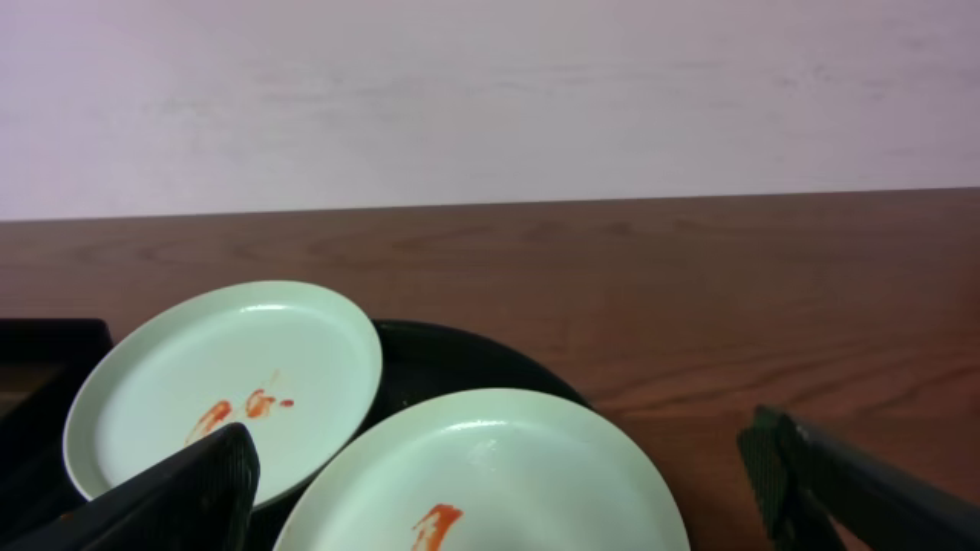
Relative to the jaws and in their own frame, the pale plate located at 501,456 is 0.008 m right, 0.141 m down and 0.142 m forward.
